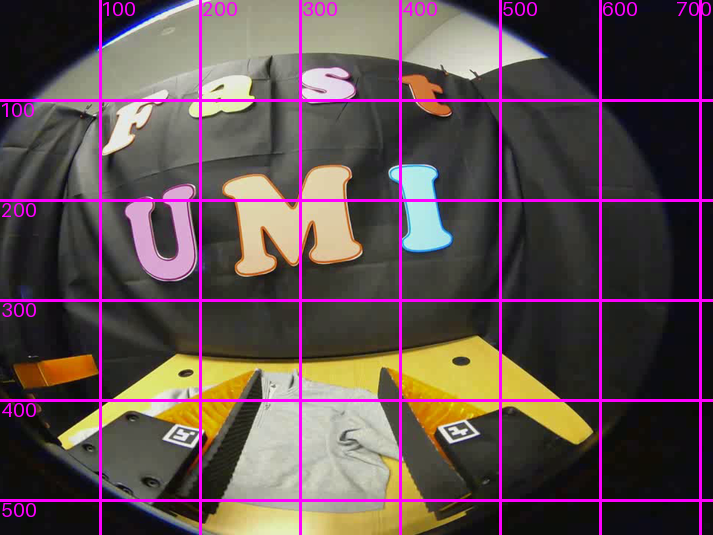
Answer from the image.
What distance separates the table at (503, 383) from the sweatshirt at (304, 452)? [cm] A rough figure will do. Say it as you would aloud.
fifty-one centimetres
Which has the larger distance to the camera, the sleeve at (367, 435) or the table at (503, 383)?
the table
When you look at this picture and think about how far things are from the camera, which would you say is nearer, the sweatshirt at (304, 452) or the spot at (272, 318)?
the sweatshirt at (304, 452)
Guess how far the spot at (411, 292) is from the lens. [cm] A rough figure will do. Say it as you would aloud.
seventy-one centimetres
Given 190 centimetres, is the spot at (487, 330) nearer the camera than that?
yep
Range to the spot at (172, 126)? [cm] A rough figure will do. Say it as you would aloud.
fifty centimetres
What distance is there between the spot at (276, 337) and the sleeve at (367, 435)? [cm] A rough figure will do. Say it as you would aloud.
forty-four centimetres
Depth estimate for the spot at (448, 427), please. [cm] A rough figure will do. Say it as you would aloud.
seven centimetres
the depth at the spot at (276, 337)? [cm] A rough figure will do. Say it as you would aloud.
sixty-six centimetres
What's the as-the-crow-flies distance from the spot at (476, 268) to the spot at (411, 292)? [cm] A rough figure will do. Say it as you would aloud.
twenty-six centimetres
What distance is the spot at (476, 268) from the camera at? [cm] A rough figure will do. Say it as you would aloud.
seventy-four centimetres
